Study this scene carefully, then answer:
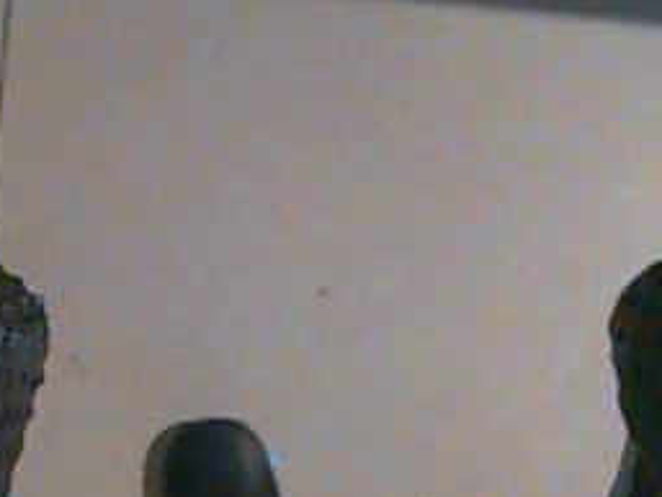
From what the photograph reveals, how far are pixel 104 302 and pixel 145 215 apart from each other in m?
0.059

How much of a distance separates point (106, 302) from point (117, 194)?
2.60 inches

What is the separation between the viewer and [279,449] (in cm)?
63.2

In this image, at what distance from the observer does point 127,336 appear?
2.046 feet

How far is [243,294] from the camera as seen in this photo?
635mm

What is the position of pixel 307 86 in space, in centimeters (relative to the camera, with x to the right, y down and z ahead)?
(-1.5, -10.0, 65.1)

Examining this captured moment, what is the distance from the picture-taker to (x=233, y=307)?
63.3cm

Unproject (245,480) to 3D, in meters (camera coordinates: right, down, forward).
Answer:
(-0.050, 0.137, 0.610)

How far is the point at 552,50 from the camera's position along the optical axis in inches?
26.66

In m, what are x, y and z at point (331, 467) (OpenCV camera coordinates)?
(-0.001, 0.134, 0.635)

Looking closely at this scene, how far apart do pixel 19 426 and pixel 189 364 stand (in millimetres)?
538

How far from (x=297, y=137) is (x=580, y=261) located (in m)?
0.193

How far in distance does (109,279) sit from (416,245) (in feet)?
0.620

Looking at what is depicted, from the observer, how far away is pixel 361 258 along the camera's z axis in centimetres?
64.7

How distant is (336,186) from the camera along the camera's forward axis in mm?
648

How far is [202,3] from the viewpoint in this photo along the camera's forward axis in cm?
64.5

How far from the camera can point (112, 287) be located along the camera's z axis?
24.56 inches

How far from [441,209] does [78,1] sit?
10.21 inches
